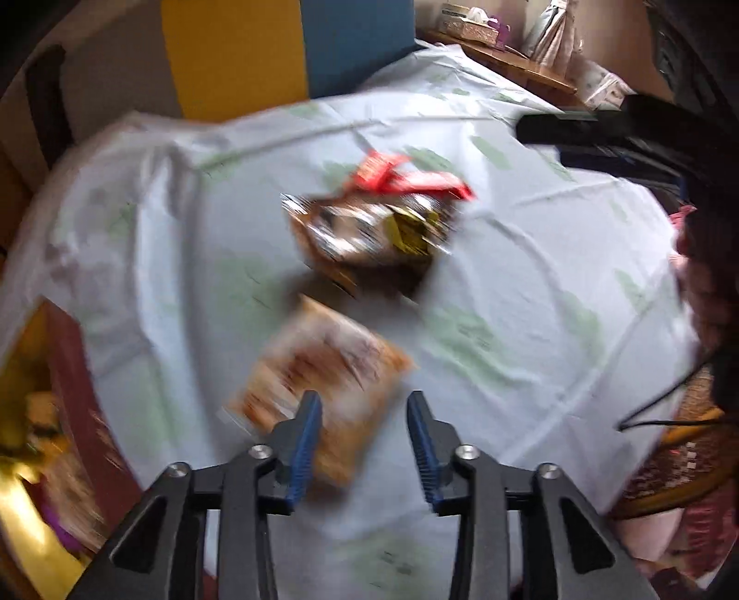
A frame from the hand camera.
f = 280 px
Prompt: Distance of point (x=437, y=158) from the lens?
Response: In this image, the depth of point (x=437, y=158) is roughly 25.6 cm.

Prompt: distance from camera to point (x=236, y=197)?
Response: Point (x=236, y=197) has a depth from the camera of 21.1 cm.

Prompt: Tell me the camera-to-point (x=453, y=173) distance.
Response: Point (x=453, y=173) sits 24.8 cm from the camera.

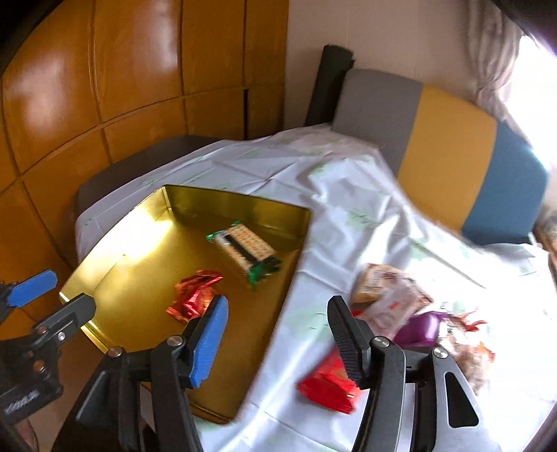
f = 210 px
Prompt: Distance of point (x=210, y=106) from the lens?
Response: In this image, the depth of point (x=210, y=106) is roughly 86.0 cm.

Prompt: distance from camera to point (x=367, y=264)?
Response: Point (x=367, y=264) has a depth from the camera of 28.3 cm.

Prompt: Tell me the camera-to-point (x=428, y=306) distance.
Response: Point (x=428, y=306) sits 19.1 cm from the camera.

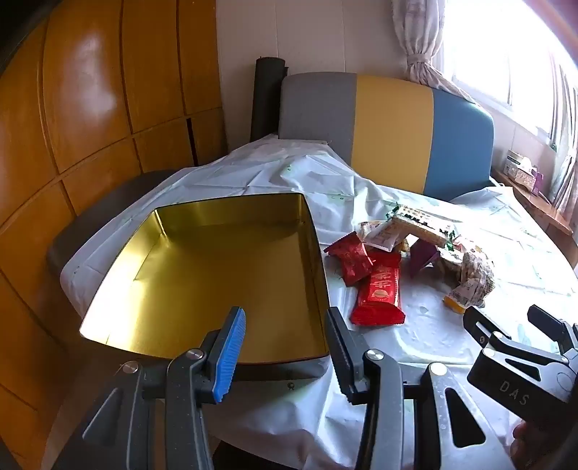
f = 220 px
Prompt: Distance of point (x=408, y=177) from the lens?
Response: In this image, the depth of point (x=408, y=177) is roughly 88.3 cm.

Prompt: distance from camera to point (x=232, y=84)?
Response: Point (x=232, y=84) has a depth from the camera of 113.1 cm.

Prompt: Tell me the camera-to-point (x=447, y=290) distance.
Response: Point (x=447, y=290) sits 25.0 cm from the camera.

